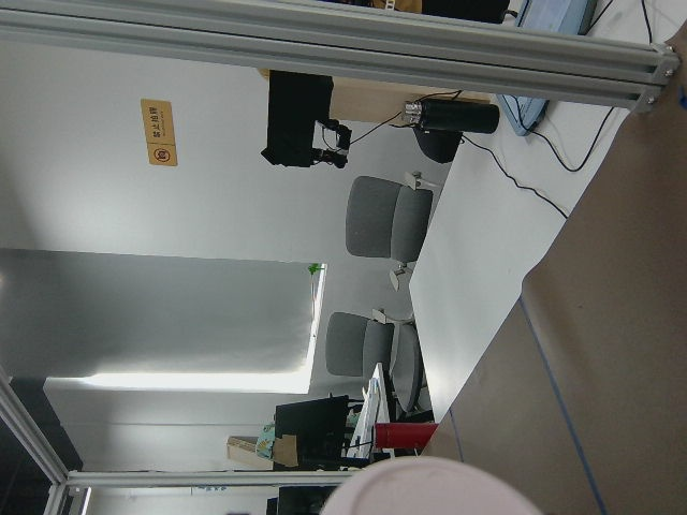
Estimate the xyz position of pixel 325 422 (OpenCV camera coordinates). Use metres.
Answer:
(-0.085, 0.744, 2.219)

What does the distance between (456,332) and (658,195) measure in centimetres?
88.2

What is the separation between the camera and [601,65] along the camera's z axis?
0.51 metres

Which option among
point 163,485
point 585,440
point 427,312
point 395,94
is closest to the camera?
point 585,440

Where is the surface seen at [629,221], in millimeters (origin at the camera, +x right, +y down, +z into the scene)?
(336, -41, 584)

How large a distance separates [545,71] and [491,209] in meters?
0.71

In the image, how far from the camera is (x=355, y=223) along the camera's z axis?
259.8 cm

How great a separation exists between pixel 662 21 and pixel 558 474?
651 mm

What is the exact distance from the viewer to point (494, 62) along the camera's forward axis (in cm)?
49.9

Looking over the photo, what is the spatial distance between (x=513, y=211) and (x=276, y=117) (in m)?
0.61

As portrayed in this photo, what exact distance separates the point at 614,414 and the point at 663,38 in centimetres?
51.4

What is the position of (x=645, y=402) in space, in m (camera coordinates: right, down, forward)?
(0.332, 0.163, 0.547)

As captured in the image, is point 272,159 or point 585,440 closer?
point 585,440

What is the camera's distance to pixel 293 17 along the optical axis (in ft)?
1.50

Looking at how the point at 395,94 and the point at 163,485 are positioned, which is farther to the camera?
the point at 163,485

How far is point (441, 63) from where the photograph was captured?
0.49m

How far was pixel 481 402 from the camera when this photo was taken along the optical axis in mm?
964

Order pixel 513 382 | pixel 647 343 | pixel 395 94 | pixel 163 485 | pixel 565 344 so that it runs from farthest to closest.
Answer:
pixel 163 485
pixel 395 94
pixel 513 382
pixel 565 344
pixel 647 343

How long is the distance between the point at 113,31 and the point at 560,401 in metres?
0.71

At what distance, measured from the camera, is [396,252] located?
263.1 cm

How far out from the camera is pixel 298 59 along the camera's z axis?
0.49 metres

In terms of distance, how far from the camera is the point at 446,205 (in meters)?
1.51
